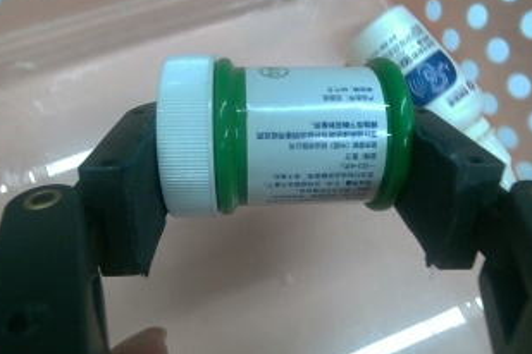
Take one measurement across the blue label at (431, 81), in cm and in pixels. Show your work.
True span ≈ 1.3 cm
Edge pixels: (420, 66), (441, 93)
Span in pixels = √((441 - 420)² + (93 - 66)²) = 34 px
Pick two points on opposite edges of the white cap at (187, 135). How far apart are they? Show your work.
True span ≈ 1.3 cm
Edge pixels: (157, 136), (212, 135)
Span in pixels = √((212 - 157)² + (136 - 135)²) = 55 px
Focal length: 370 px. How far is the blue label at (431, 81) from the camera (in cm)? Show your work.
Distance = focal length × true span / span in pixels = 370 × 1.3 / 34 = 14.1 cm
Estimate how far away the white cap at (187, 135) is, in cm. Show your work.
Distance = focal length × true span / span in pixels = 370 × 1.3 / 55 = 8.7 cm
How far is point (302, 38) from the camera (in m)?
0.169
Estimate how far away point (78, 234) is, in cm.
6.2
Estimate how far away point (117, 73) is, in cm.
15.5
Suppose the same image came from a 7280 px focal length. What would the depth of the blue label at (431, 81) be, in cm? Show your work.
Distance = focal length × true span / span in pixels = 7280 × 1.3 / 34 = 278.4 cm
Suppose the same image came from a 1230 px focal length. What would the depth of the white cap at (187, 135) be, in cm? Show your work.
Distance = focal length × true span / span in pixels = 1230 × 1.3 / 55 = 29.1 cm
